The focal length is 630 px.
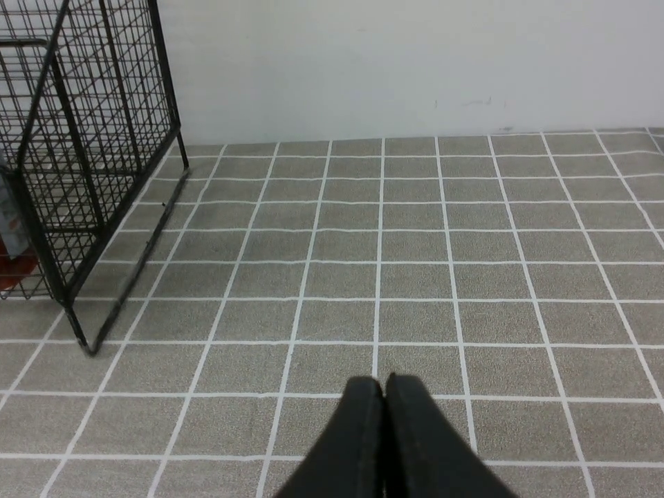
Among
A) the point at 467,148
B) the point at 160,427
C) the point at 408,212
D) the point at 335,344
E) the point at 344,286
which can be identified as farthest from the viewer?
the point at 467,148

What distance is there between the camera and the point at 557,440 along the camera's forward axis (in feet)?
0.954

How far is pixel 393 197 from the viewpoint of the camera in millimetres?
489

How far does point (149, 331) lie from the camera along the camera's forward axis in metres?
0.374

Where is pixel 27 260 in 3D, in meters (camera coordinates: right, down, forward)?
(-0.174, 0.007, 0.370)

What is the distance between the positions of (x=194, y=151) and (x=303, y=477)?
52.1 centimetres

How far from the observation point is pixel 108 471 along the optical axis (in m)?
0.293

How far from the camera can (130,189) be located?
0.427m

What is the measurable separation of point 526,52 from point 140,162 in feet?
1.093

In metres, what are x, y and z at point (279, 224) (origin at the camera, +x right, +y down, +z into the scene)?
(-0.038, -0.018, 0.465)

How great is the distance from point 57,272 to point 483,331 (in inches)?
9.20

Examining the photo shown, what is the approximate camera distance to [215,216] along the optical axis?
48.0 centimetres

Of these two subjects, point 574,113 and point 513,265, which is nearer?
point 513,265

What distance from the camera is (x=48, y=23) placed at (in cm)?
53.3

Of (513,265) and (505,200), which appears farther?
(505,200)

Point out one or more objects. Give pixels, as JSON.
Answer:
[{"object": "rack", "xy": [108, 125]}]

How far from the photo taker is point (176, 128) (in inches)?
20.49

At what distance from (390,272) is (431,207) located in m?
0.089
